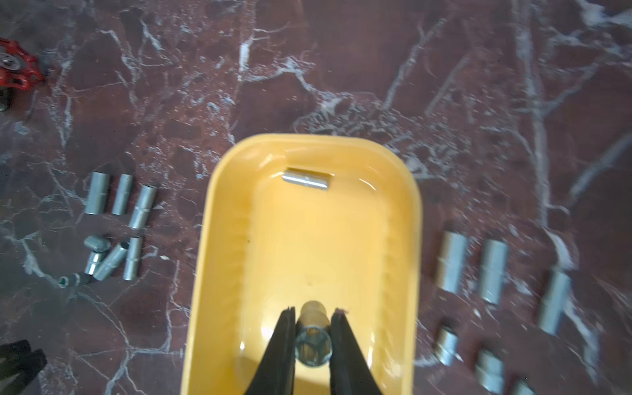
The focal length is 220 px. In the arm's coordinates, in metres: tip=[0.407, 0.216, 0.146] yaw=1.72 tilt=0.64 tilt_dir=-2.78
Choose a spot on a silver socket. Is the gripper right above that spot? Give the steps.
Silver socket: at (313, 341)
Where the gripper would land: (312, 321)
Gap right in the picture ≈ 0.003 m
Gap up in the picture ≈ 0.000 m
Picture right, in the arm's axes = (cos(yaw), sin(yaw)) = (cos(1.72), sin(1.72)) = (-0.149, 0.989)
Picture up, in the arm's axes = (-sin(yaw), cos(yaw)) = (-0.989, -0.149)
Move = gap right × picture right + gap up × picture up = 0.003 × (-0.149, 0.989) + 0.000 × (-0.989, -0.149) = (0.000, 0.003) m
New position = tip + move = (0.407, 0.216) + (0.000, 0.003) = (0.407, 0.219) m
Distance to move = √(0.000² + 0.003²) = 0.003 m
Lined up (within 0.02 m)? 0.003 < 0.02, so yes
